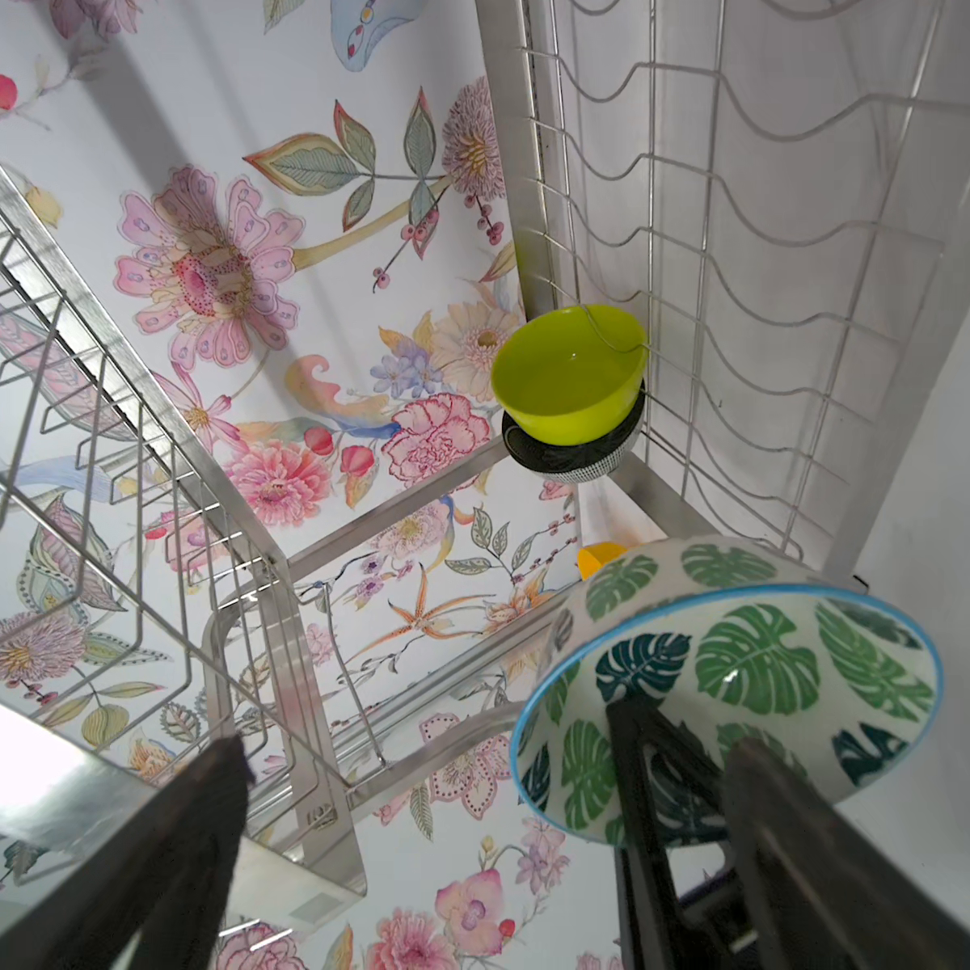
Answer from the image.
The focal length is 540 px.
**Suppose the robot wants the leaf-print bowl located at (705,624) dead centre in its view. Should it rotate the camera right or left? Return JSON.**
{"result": "right"}

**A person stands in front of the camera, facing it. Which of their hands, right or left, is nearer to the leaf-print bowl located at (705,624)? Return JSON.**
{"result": "left"}

